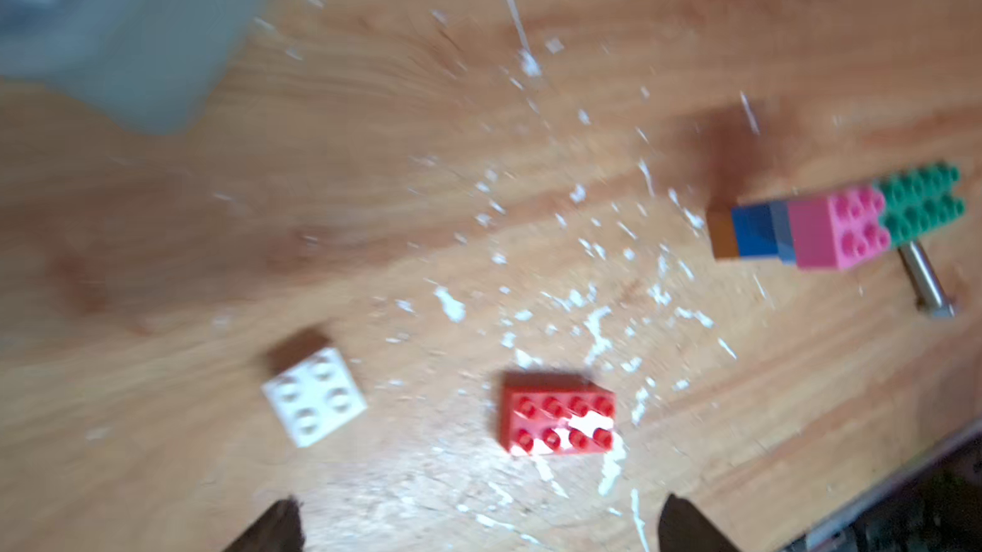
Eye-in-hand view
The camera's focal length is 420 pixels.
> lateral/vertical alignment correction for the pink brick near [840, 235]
right: 168 mm / up: 17 mm
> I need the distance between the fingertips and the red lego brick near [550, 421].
about 148 mm
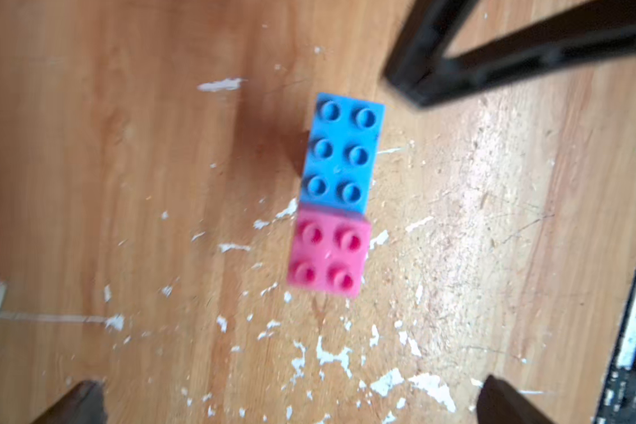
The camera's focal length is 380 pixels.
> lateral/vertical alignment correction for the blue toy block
right: 26 mm / up: 30 mm
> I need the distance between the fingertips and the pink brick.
about 71 mm
